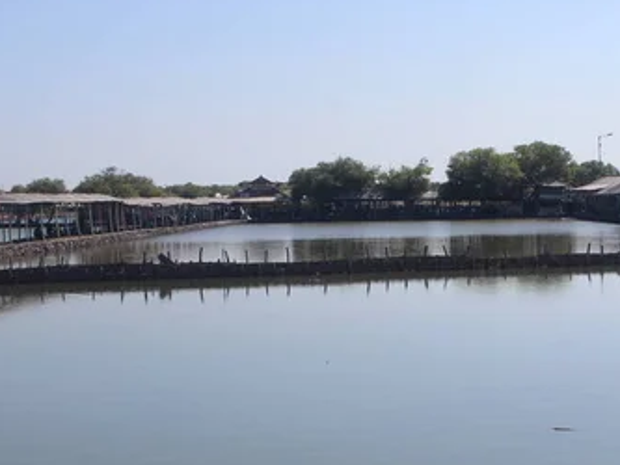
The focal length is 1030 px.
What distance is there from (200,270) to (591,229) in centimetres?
3061

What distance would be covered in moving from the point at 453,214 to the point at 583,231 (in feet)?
80.6

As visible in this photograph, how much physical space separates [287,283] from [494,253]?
1127cm

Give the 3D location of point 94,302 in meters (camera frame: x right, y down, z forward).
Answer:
(-5.20, 1.69, 25.38)

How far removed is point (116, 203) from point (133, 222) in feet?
12.9

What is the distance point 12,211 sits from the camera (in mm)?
50243

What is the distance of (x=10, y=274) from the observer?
1131 inches

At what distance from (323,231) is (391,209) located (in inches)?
689

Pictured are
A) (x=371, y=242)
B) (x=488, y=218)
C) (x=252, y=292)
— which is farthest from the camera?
(x=488, y=218)

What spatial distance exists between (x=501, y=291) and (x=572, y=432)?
45.0 feet

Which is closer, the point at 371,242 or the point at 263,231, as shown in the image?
the point at 371,242

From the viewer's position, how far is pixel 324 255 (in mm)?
37316

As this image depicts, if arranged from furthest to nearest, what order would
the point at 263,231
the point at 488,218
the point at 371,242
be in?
the point at 488,218 > the point at 263,231 > the point at 371,242

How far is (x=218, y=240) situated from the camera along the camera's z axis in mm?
52089

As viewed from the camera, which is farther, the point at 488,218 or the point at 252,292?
the point at 488,218

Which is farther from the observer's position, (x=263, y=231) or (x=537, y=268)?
(x=263, y=231)

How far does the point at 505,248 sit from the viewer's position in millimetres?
39094

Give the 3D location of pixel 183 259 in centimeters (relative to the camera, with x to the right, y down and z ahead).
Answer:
(-454, 97, 3754)

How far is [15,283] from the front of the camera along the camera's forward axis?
28740 millimetres

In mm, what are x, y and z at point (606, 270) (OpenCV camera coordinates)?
(8236, 1067, 28010)

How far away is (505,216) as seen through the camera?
74103 mm

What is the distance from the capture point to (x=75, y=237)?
150ft

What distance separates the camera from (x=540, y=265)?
28.6 m
